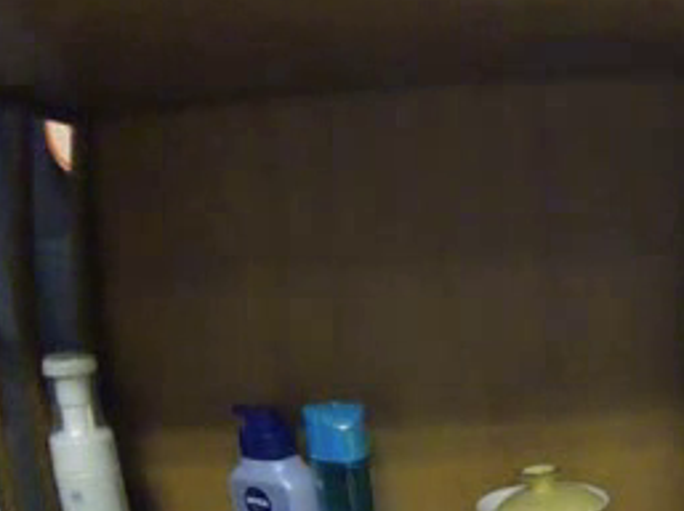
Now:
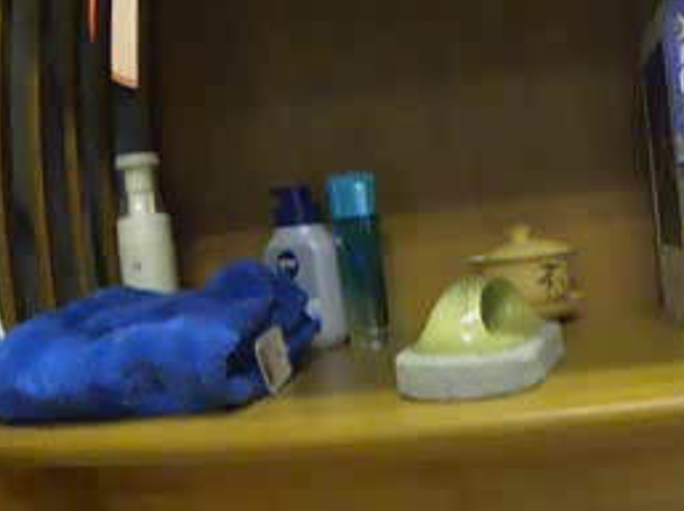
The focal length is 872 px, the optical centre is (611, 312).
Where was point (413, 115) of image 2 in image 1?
[412, 296]
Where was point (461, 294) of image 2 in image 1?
out of view
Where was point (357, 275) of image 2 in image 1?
out of view
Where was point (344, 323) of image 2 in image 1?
out of view
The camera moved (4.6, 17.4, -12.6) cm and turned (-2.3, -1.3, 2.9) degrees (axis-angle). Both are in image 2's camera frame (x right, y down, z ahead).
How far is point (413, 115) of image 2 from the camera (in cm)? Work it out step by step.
In image 1: (412, 296)
Lens distortion: too large to triangulate
Depth ~ 74.0 cm
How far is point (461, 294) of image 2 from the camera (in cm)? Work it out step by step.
In image 1: out of view, so can't triangulate
Depth ~ 46.7 cm
